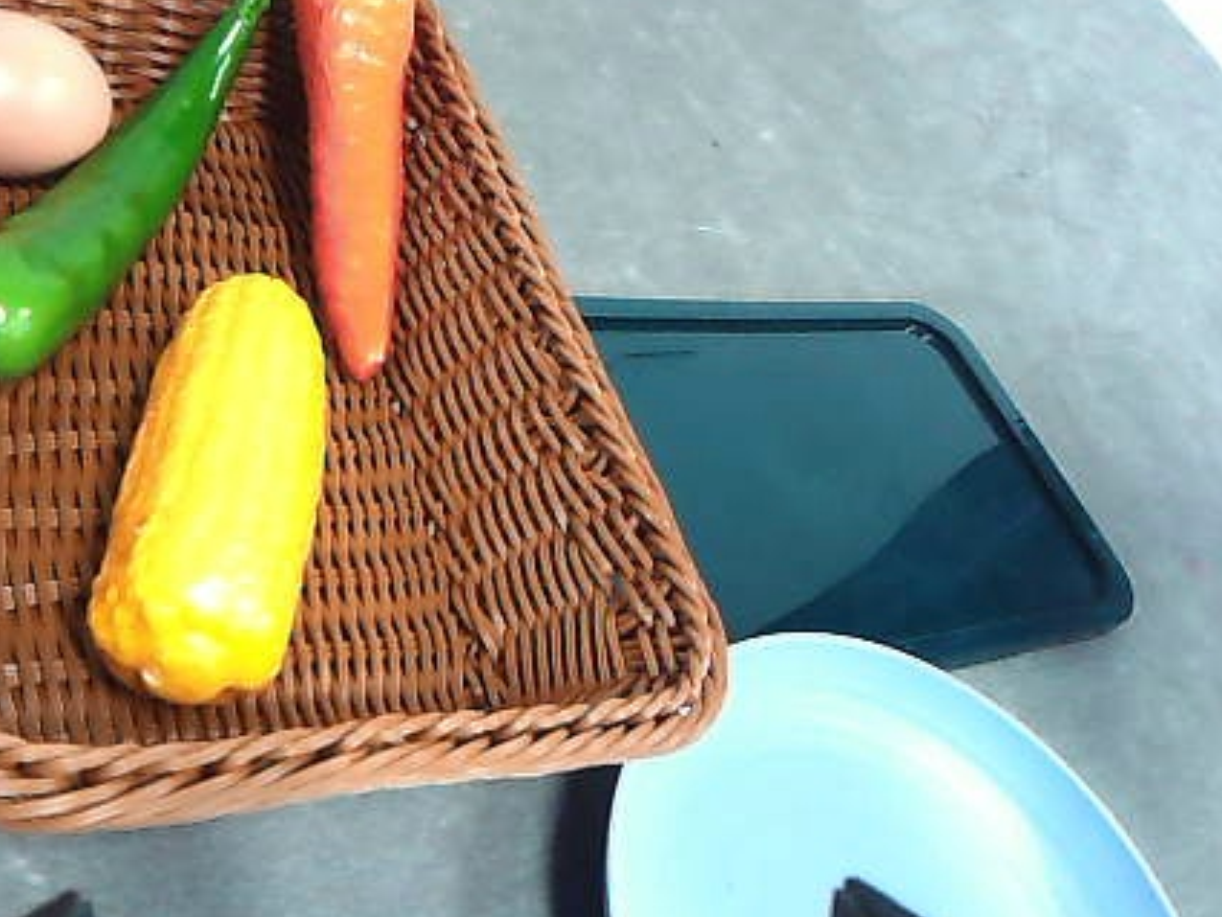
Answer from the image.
What does the corn measure across in inches? Digits only.
Answer: 1.8
What is the distance between the green chilli pepper at (x=21, y=288) and the corn at (x=199, y=579), measured point to point in inches? Digits only.
Answer: 3.9
